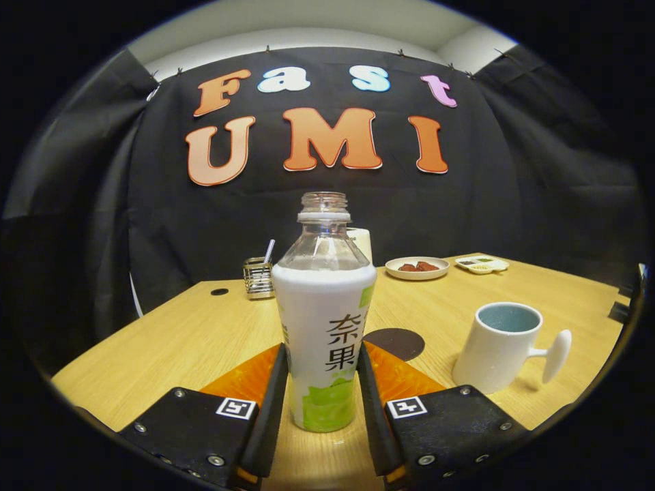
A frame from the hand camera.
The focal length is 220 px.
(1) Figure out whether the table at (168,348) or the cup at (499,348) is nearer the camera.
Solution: the cup
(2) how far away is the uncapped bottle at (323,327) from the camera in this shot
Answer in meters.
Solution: 0.099 meters
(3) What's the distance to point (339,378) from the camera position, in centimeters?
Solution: 10.9 centimeters
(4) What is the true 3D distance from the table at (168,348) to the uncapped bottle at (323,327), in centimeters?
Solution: 32.7 centimeters
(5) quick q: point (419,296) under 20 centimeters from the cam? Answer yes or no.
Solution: no
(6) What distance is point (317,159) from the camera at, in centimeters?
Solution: 71.5 centimeters
